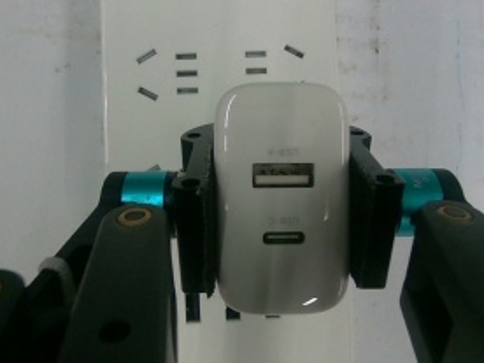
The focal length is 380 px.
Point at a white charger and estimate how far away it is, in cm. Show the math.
Pixel: (281, 149)
Endpoints: (281, 83), (281, 313)
Size in the image = 313 - 83 = 230 px
Actual size ~ 5.9 cm
Distance from the camera = focal length * actual size / size in the image = 380 * 5.9 / 230 = 9.7 cm
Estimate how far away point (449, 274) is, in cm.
6.2
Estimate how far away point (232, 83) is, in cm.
13.8
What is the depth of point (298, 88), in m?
0.097
